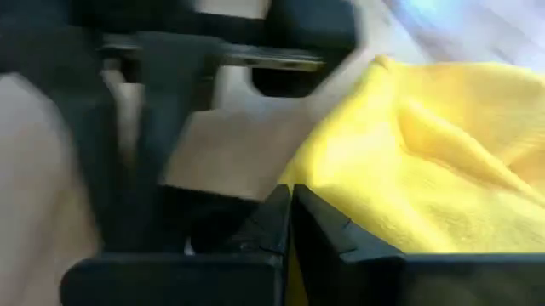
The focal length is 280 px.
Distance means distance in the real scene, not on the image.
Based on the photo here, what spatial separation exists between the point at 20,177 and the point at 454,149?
0.215m

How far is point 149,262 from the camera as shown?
35 millimetres

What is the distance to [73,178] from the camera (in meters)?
0.130

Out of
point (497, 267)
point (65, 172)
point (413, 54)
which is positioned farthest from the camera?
point (413, 54)

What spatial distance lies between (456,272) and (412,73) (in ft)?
0.512

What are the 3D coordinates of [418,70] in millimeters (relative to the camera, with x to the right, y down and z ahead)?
(88, -50, 166)

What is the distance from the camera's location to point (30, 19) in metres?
0.094

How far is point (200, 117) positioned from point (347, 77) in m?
0.098

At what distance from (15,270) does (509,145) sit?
0.234m

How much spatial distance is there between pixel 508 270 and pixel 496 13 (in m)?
0.297

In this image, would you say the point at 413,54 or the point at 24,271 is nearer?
the point at 24,271

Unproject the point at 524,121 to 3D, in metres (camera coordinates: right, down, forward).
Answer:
(0.139, -0.017, 0.152)

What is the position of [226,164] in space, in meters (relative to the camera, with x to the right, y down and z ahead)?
(-0.022, 0.006, 0.136)

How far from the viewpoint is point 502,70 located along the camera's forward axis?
16.0 cm

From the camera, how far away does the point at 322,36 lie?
114mm

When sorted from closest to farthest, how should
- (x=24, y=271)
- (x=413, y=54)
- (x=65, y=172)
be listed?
(x=24, y=271)
(x=65, y=172)
(x=413, y=54)

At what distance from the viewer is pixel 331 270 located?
2.45 inches

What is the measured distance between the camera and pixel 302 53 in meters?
0.119

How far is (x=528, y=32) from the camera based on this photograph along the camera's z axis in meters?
0.221

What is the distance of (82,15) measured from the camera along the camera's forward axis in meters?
0.106

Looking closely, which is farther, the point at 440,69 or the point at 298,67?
the point at 440,69

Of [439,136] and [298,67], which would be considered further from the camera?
[439,136]
